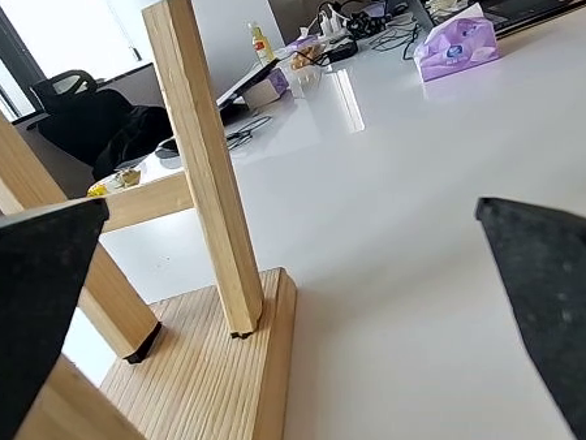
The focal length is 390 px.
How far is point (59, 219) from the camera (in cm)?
7.6
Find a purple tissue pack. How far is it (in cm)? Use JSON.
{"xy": [459, 44], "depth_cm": 63.5}
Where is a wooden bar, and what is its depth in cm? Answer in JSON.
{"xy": [182, 76], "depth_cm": 21.3}
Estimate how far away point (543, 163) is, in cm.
33.9
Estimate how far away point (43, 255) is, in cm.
7.2
